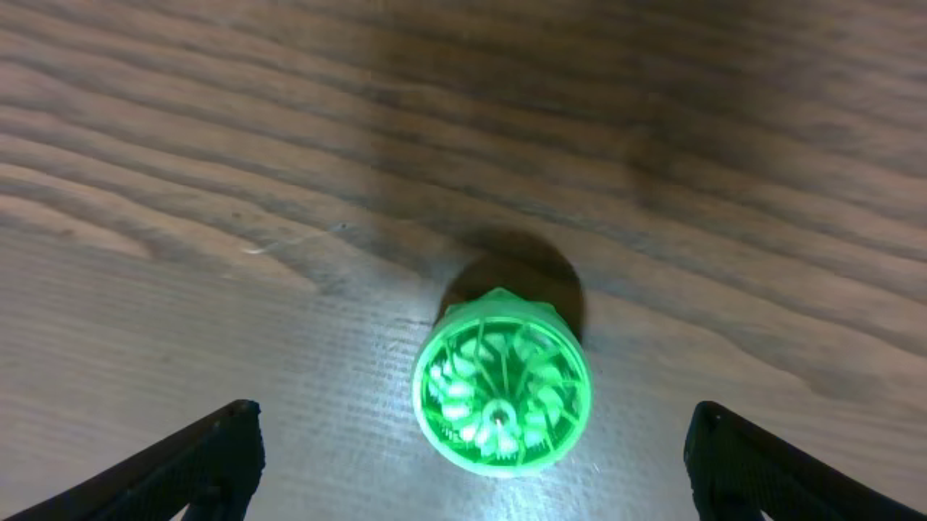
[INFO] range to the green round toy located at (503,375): 12.8 centimeters
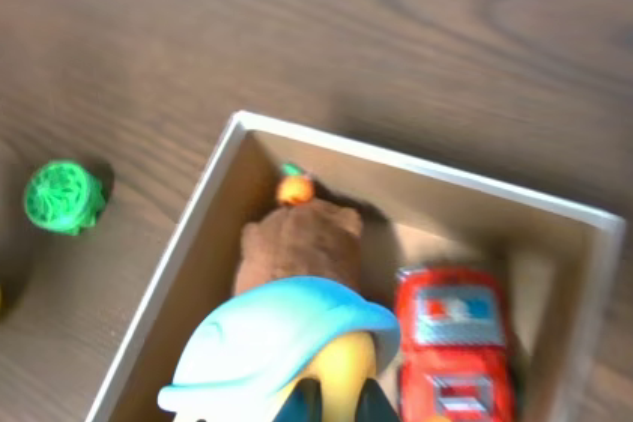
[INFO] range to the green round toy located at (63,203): 34.5 centimeters
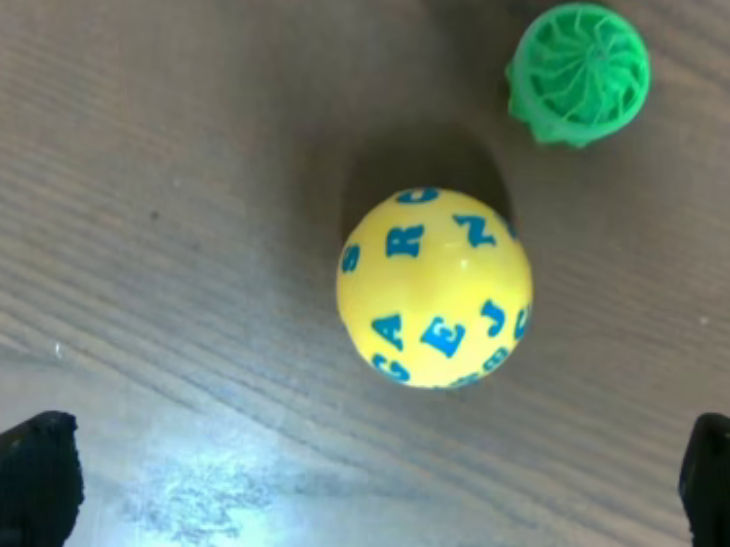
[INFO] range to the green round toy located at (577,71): 23.3 centimeters
